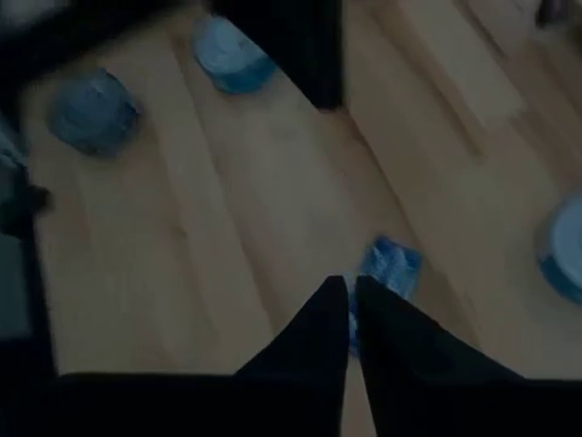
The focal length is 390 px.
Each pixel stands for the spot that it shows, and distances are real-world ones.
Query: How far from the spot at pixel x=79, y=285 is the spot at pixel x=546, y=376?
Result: 15.6 inches
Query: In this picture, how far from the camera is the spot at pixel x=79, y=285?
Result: 15.1 inches
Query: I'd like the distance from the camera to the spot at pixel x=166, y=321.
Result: 13.6 inches
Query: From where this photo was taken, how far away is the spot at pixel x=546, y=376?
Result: 10.2 inches
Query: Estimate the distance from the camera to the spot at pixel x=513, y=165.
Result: 12.2 inches
